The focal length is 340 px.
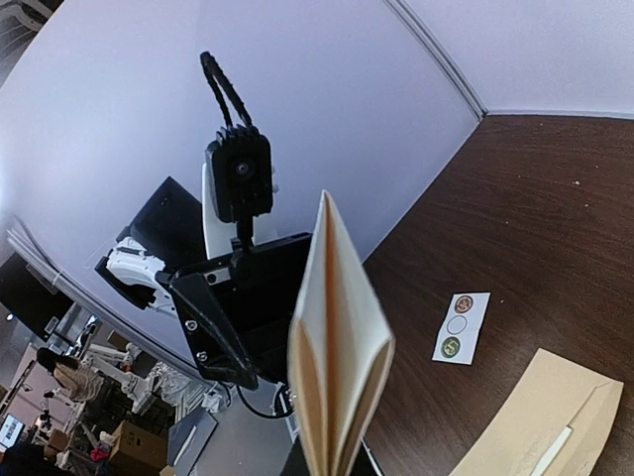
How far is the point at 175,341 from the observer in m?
0.738

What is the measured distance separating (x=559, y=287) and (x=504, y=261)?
0.361 ft

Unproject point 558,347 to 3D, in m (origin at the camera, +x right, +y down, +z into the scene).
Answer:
(0.284, 0.134, 0.319)

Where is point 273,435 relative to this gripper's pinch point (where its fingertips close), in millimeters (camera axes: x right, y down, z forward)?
(-95, 338, 485)

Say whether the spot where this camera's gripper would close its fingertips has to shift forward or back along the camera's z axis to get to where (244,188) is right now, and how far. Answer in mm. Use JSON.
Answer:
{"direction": "forward", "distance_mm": 96}

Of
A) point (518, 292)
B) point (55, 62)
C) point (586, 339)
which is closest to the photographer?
point (586, 339)

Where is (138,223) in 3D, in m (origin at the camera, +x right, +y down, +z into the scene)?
(-0.144, -0.009, 0.237)

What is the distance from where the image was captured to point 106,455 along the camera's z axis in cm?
204.2

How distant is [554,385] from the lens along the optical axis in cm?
29.3

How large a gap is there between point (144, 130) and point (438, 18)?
69.9 centimetres

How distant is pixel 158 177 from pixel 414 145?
597 millimetres

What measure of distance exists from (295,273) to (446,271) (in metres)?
0.411

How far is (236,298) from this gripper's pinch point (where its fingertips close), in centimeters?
12.8

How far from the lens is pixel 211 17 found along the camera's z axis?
22.89 inches

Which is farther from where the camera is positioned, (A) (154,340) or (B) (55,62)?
(A) (154,340)

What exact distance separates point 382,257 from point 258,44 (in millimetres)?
534

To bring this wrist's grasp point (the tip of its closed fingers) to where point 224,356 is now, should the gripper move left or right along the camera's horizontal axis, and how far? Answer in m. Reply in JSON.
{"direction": "left", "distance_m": 0.057}

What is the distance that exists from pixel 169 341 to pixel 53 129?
56.1 cm

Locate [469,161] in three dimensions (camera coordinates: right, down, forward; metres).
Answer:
(0.334, -0.169, 0.701)

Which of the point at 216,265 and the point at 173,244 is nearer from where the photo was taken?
the point at 216,265

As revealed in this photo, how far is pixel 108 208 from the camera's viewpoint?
618 mm

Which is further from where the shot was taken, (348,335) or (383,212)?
(383,212)

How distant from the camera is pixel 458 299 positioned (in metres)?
0.488

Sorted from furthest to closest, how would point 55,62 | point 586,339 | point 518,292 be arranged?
point 55,62 > point 518,292 > point 586,339

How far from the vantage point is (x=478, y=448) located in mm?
310

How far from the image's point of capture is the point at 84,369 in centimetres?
259.8

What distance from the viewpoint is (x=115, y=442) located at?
2115 millimetres
